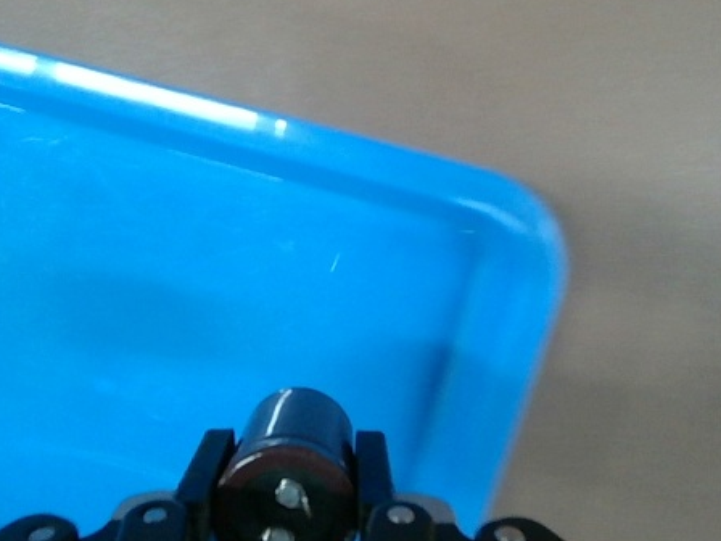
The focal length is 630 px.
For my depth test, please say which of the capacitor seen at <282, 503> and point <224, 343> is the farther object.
Point <224, 343>
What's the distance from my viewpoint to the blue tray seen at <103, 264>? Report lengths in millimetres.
263 mm
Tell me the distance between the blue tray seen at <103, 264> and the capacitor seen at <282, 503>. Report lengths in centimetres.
17.6 cm
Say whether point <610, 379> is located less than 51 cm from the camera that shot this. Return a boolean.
True
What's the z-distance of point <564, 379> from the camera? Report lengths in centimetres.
26.4 cm
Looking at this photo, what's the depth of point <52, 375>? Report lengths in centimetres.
27.4 cm
